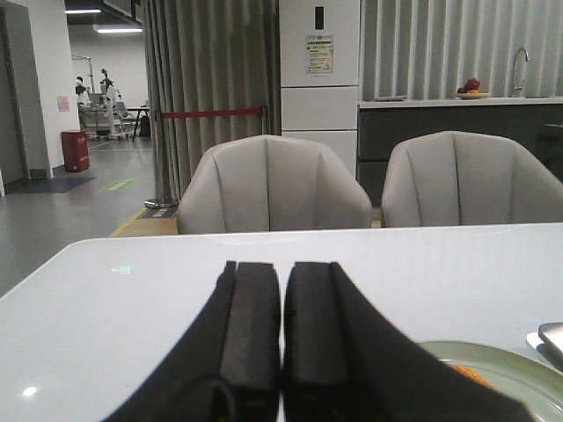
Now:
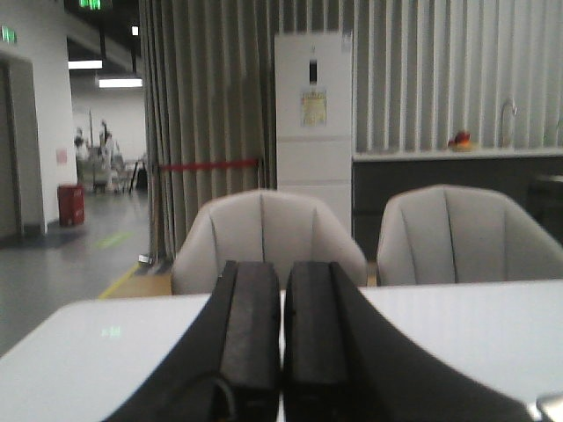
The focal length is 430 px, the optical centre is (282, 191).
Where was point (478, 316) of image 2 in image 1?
[480, 256]
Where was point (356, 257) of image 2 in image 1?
[361, 200]
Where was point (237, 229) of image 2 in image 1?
[241, 173]
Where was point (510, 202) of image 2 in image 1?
[519, 147]
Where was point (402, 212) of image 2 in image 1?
[409, 157]
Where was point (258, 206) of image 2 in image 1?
[262, 150]
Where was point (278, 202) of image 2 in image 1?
[283, 146]
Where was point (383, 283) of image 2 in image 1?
[387, 225]
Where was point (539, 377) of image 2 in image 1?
[539, 311]
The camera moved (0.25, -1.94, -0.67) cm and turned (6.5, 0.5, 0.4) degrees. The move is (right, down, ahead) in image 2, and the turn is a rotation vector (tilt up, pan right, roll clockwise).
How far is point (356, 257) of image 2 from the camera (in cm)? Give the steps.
Same point in image 1: (361, 200)
Lens distortion: small
Without the rotation = (361, 200) rotated by (-6.5, -0.5, -0.4) degrees = (358, 249)
Disparity in y = 249 − 257 = -8 px, too small to triangulate
Depth ≈ 108.5 cm
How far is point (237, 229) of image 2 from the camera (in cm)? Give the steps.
Same point in image 1: (241, 173)
Lens distortion: small
Without the rotation = (241, 173) rotated by (-6.5, -0.5, -0.4) degrees = (237, 222)
Disparity in y = 222 − 229 = -7 px, too small to triangulate
Depth ≈ 115.6 cm
